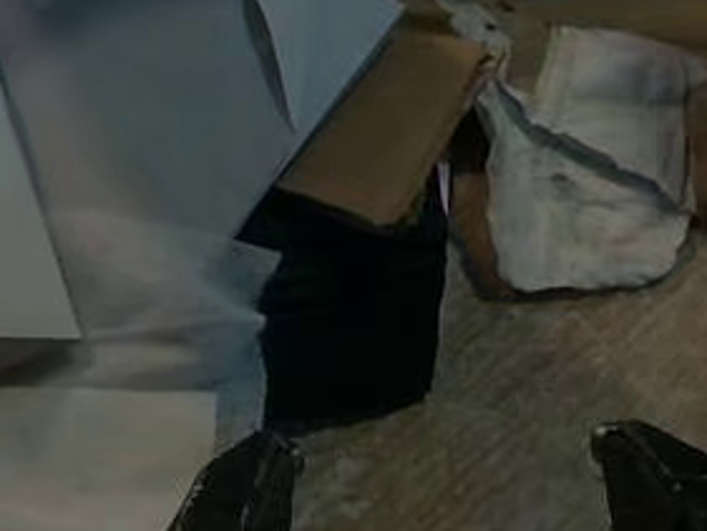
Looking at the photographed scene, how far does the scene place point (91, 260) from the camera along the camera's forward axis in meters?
0.162

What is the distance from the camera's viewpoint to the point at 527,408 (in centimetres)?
18.9

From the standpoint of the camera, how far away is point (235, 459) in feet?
0.322

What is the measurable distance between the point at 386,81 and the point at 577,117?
0.059 m

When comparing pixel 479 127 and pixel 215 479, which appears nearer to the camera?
pixel 215 479

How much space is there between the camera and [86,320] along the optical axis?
157 mm

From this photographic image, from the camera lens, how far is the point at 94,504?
5.41 inches

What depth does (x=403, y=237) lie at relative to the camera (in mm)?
169

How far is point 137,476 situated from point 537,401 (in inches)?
3.14

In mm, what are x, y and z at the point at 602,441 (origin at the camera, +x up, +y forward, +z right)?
(-19, 111, 27)

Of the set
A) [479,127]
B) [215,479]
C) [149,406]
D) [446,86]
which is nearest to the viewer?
[215,479]

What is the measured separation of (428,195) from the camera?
173 millimetres

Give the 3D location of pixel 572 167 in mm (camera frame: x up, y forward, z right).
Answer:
(21, 219, 46)

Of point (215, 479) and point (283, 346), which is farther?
point (283, 346)

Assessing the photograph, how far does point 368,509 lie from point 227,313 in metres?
0.046

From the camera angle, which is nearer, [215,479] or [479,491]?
[215,479]

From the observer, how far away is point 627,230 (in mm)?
212

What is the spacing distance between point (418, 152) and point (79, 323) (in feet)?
0.198

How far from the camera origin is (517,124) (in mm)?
220

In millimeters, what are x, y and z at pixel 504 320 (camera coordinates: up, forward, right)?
(-11, 202, 30)

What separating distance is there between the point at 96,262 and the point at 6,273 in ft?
0.048

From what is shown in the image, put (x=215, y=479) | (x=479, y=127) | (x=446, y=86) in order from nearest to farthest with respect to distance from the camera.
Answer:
(x=215, y=479), (x=446, y=86), (x=479, y=127)

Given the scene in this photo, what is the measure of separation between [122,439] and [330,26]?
7.9 centimetres
